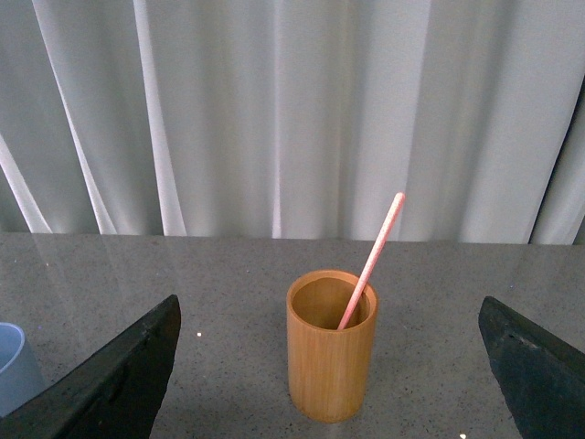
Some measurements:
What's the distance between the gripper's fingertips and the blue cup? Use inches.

13.2

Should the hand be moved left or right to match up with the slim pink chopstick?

right

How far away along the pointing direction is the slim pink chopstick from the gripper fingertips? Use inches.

7.9

